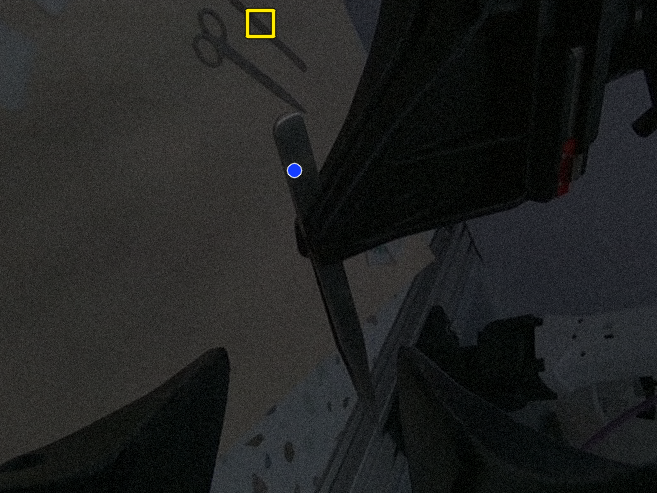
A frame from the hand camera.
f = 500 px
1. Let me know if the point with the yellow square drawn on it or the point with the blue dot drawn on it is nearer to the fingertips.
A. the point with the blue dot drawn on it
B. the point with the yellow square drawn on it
A
